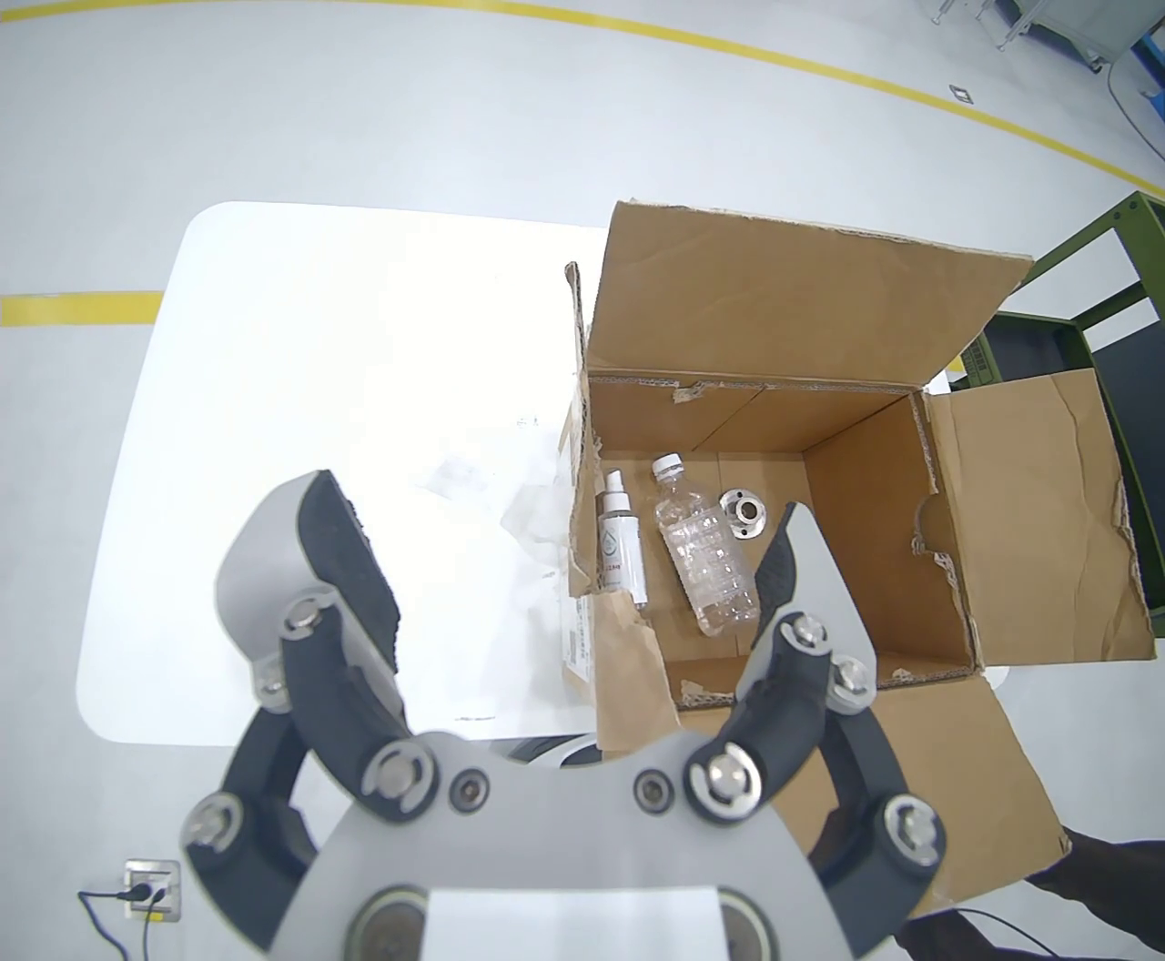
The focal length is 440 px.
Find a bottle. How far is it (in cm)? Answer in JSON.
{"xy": [717, 581], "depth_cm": 40.9}
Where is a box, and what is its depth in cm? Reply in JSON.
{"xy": [774, 351], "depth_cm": 32.3}
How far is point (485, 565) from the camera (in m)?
0.44
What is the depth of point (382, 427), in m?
0.46
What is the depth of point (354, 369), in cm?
46.8
